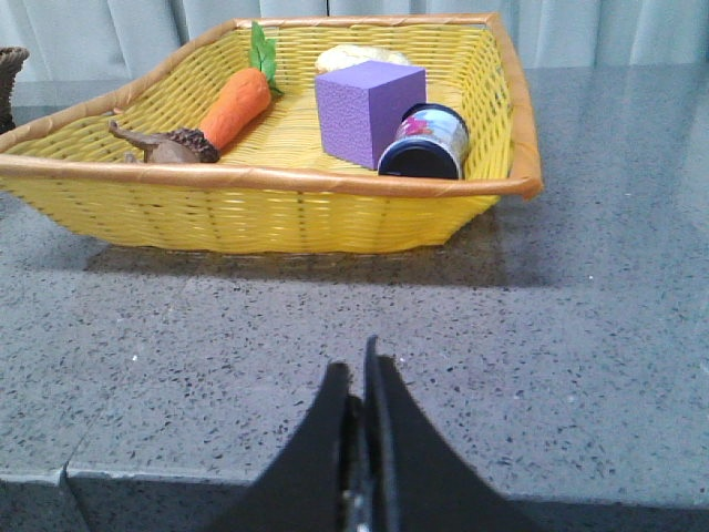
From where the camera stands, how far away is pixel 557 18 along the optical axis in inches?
26.27

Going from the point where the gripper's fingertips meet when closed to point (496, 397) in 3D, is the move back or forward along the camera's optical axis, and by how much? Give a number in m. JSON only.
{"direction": "forward", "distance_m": 0.094}

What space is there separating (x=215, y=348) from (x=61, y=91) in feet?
2.037

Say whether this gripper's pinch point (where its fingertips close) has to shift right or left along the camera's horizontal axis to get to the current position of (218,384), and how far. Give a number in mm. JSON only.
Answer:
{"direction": "left", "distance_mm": 57}

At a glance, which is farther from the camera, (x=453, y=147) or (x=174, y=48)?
(x=174, y=48)

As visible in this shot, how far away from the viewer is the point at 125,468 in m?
0.190

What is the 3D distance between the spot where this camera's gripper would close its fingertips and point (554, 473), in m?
0.099

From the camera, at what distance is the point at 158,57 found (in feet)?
2.434

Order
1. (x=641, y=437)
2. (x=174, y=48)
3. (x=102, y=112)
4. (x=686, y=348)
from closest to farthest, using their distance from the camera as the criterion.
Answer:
1. (x=641, y=437)
2. (x=686, y=348)
3. (x=102, y=112)
4. (x=174, y=48)

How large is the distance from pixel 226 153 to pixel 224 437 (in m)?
0.293

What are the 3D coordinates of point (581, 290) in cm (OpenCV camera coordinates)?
(11.3, 1.8, 26.9)

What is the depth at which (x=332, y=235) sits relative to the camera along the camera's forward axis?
0.280 meters

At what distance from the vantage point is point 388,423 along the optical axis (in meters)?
0.086

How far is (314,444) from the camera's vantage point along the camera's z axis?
0.081m

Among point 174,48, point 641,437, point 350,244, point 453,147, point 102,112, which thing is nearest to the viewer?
point 641,437

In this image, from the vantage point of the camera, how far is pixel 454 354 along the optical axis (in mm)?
232

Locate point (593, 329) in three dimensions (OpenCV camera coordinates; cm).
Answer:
(10.7, 3.4, 24.2)

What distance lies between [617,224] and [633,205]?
0.105 feet

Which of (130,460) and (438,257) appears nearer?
(130,460)

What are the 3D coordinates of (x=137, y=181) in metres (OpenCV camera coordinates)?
(-0.100, -0.034, 0.258)

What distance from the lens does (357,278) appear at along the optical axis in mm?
287

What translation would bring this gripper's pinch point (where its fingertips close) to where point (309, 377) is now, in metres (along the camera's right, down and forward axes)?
(-0.020, 0.019, 0.108)

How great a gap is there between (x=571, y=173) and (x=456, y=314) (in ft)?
0.650

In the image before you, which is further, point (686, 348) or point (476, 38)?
point (476, 38)

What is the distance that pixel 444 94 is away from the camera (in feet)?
1.775

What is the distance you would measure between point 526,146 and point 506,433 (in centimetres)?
14.1
